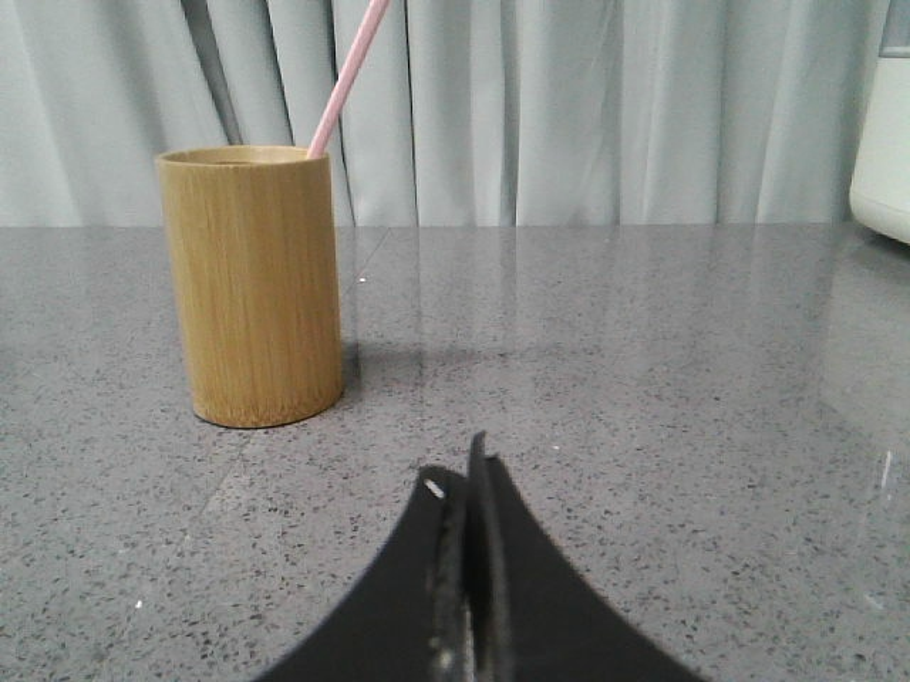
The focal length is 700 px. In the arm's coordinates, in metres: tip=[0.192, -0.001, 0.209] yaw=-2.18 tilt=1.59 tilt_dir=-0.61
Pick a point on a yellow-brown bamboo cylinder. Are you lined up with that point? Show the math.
Yellow-brown bamboo cylinder: at (253, 284)
Where the gripper would land if lowered straight down: below the picture
Offset right in the picture: about -0.098 m
Offset up in the picture: about 0.212 m
Picture right, in the arm's axes = (cos(yaw), sin(yaw)) = (cos(-2.18), sin(-2.18)) = (-0.572, -0.820)
Picture up, in the arm's axes = (-sin(yaw), cos(yaw)) = (0.820, -0.572)
Move = offset right * picture right + offset up * picture up = -0.098 * (-0.572, -0.820) + 0.212 * (0.820, -0.572) = (0.230, -0.041) m
Goal = tip + move = (0.192, -0.001) + (0.230, -0.041) = (0.422, -0.042) m
Distance to move = sqrt(0.230^2 + (-0.041)^2) = 0.234 m
Lined up (within 0.02 m)? 0.234 >= 0.02, so no
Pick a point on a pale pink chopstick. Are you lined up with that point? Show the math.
Pale pink chopstick: at (349, 78)
Where the gripper would land if lowered straight down: below the picture
Offset right in the picture: about -0.049 m
Offset up in the picture: about 0.250 m
Picture right, in the arm's axes = (cos(yaw), sin(yaw)) = (cos(-2.18), sin(-2.18)) = (-0.572, -0.820)
Picture up, in the arm's axes = (-sin(yaw), cos(yaw)) = (0.820, -0.572)
Move = offset right * picture right + offset up * picture up = -0.049 * (-0.572, -0.820) + 0.250 * (0.820, -0.572) = (0.233, -0.103) m
Goal = tip + move = (0.192, -0.001) + (0.233, -0.103) = (0.425, -0.104) m
Distance to move = sqrt(0.233^2 + (-0.103)^2) = 0.255 m
Lined up (within 0.02 m)? 0.255 >= 0.02, so no
